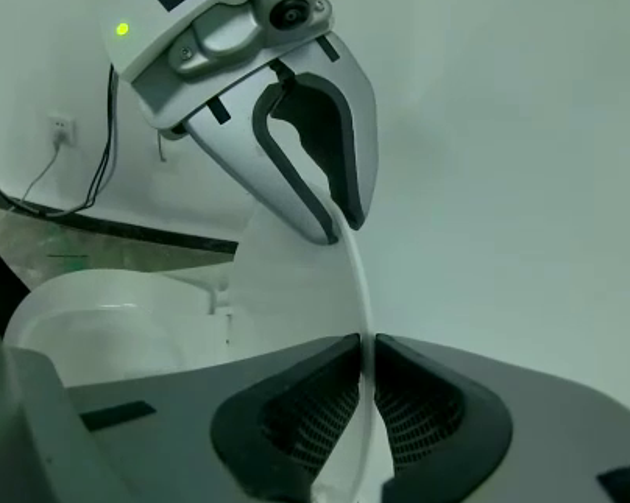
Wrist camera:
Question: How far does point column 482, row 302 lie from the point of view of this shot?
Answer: Its depth is about 38.5 centimetres.

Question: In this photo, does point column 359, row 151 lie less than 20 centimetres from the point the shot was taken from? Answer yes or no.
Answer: Yes

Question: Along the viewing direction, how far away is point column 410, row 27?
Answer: Close to 39.8 centimetres.

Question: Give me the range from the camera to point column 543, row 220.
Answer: It's about 28.8 centimetres away.

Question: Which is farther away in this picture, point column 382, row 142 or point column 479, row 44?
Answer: Point column 382, row 142 is deeper.

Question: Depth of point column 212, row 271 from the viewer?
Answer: About 48.8 centimetres from the camera.

